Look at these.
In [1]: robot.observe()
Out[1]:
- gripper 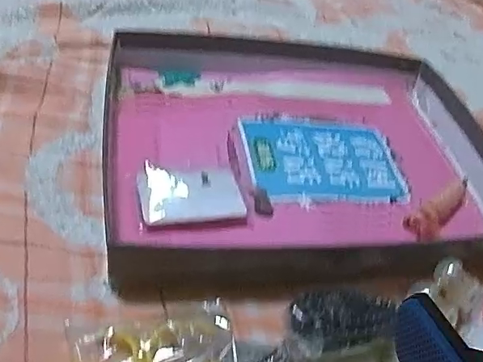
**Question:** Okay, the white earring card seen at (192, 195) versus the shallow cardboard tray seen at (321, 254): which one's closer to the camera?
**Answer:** the shallow cardboard tray

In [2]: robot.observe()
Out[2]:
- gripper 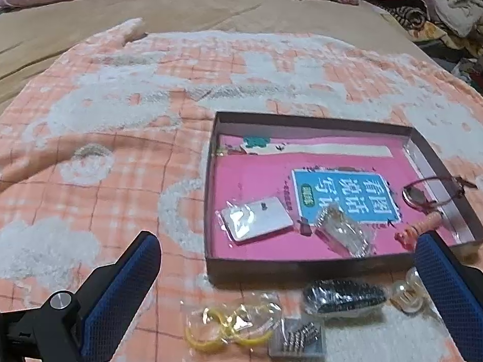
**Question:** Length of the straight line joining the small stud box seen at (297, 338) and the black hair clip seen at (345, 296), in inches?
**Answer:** approx. 2.2 inches

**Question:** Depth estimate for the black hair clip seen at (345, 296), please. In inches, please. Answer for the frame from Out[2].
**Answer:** approx. 9.5 inches

